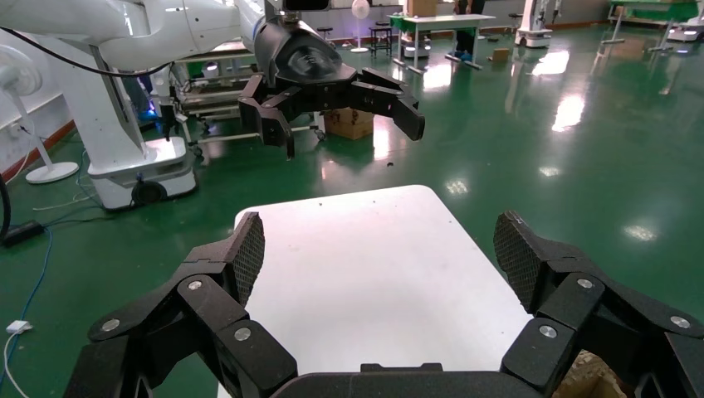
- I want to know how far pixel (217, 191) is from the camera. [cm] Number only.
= 226
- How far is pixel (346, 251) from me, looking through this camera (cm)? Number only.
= 84
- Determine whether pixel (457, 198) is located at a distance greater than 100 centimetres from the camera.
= Yes
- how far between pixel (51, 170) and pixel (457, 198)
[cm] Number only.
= 283
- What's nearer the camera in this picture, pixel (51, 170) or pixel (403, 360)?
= pixel (403, 360)
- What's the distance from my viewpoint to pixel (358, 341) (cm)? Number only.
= 64
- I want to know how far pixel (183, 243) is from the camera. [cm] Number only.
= 185
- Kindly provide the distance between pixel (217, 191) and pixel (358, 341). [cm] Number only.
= 186
